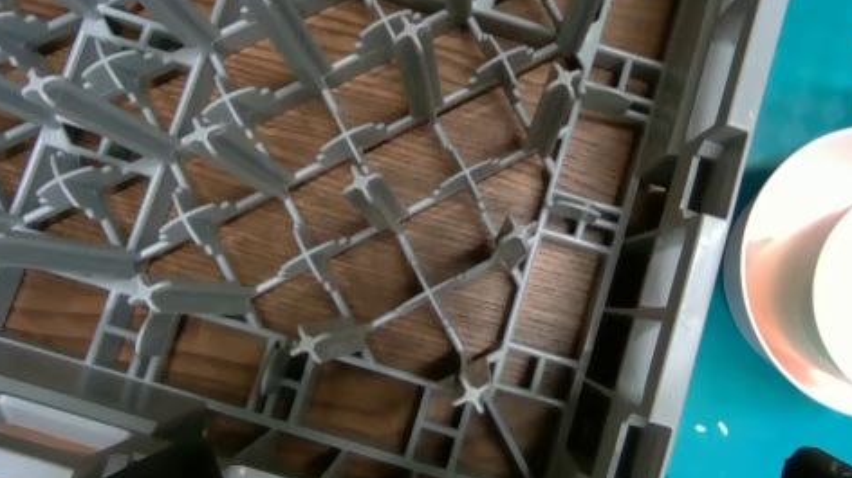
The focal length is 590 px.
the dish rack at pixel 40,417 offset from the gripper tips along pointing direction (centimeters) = 8.7
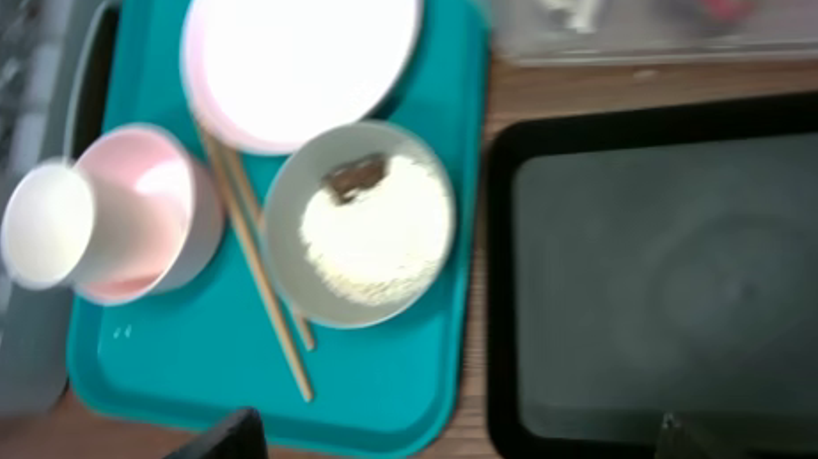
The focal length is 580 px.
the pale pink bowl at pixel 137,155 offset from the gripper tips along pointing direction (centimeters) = 32.0
